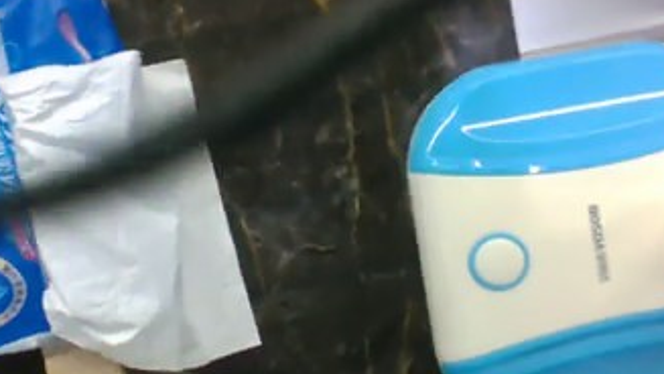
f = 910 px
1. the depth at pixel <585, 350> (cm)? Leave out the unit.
43.3
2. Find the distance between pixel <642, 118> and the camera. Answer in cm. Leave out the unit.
43.9
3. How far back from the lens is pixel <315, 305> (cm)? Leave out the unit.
43.7
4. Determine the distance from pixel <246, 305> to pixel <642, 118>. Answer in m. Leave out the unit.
0.201
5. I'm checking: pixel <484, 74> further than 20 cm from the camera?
Yes.
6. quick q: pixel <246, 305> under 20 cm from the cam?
No.
